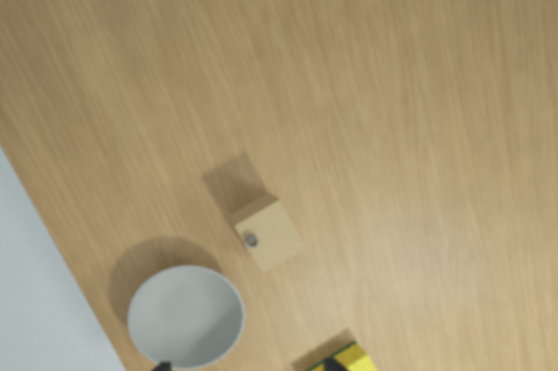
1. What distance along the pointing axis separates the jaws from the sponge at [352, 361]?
29.3 centimeters.
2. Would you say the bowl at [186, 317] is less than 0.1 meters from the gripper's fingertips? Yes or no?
No.
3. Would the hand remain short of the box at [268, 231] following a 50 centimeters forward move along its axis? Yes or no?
No.
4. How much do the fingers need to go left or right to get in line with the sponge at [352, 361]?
Right 15.2 centimeters.
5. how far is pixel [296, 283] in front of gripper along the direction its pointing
30.2 centimeters.
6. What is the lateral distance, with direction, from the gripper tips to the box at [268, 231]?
Right 2.7 centimeters.
